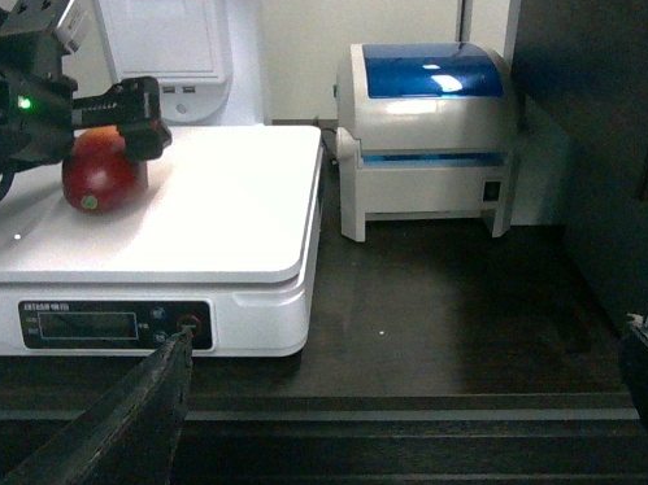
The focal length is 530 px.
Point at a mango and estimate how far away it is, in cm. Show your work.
Position in the image: (101, 175)
Edge pixels: (67, 201), (125, 152)
Apparent size = sqrt((125 - 67)^2 + (201 - 152)^2) = 76 px
Physical size: about 5.2 cm
Distance from the camera = focal length * physical size / apparent size = 530 * 5.2 / 76 = 36.3 cm
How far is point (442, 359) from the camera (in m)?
0.396
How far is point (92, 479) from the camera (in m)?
0.067
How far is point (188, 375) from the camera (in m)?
0.102
